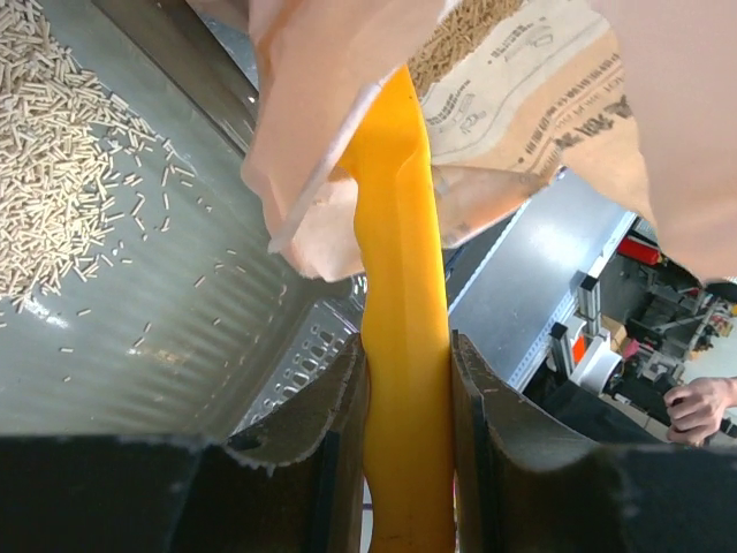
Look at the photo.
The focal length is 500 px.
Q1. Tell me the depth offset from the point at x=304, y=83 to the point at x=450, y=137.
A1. by 7 centimeters

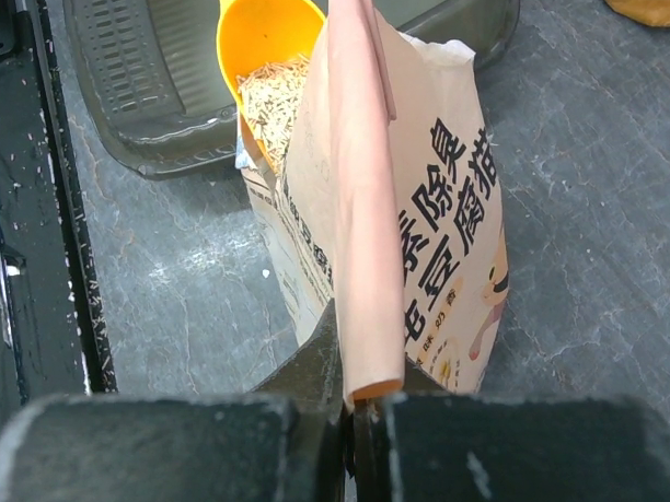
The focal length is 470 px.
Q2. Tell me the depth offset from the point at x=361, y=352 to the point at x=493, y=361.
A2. by 29 centimeters

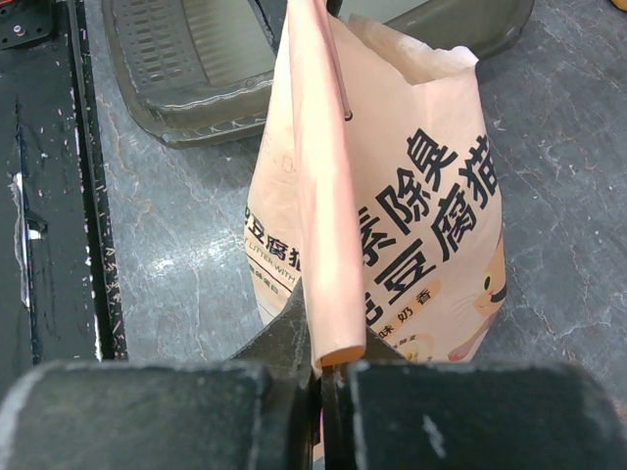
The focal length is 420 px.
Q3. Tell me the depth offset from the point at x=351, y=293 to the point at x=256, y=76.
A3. by 24 centimeters

